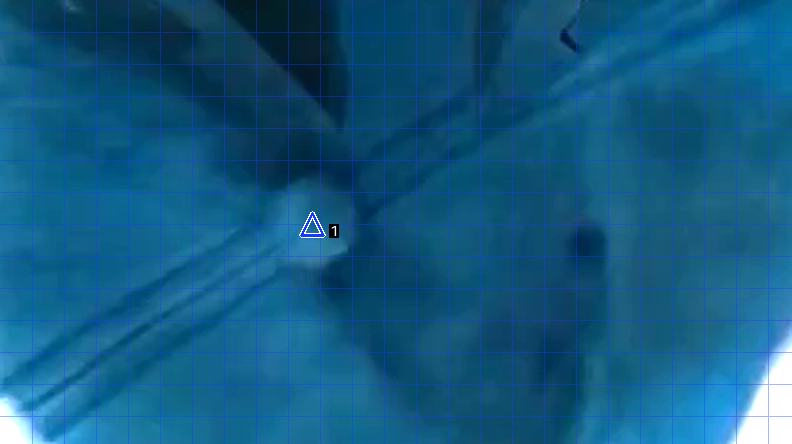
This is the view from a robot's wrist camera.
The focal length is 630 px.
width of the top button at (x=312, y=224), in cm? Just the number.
1.6
